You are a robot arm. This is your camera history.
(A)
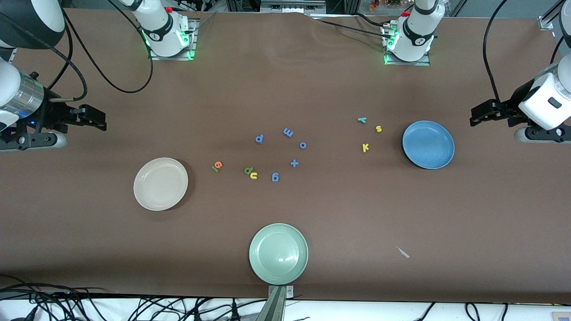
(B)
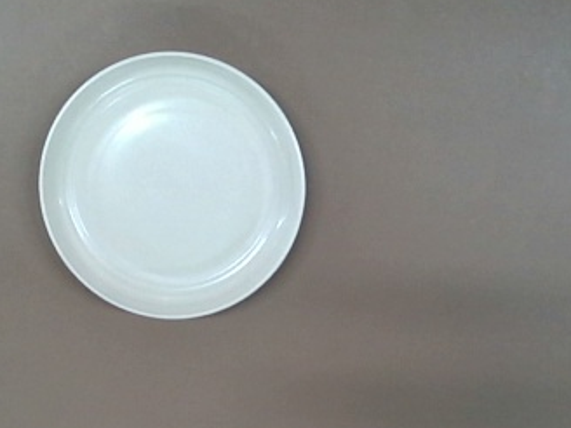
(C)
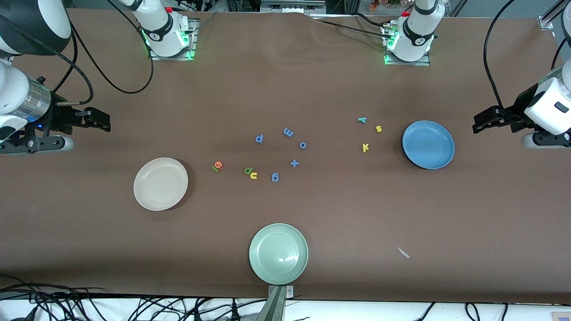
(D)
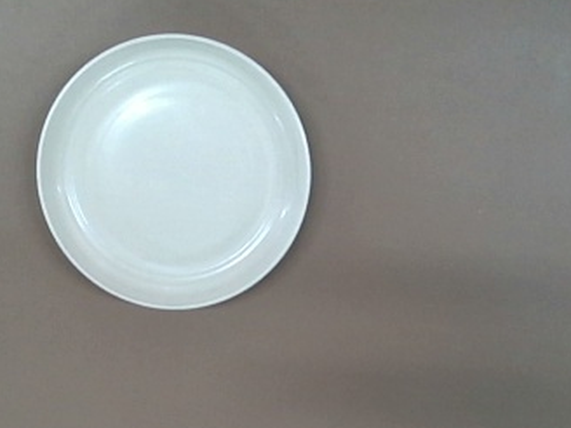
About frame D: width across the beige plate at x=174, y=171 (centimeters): 19.9
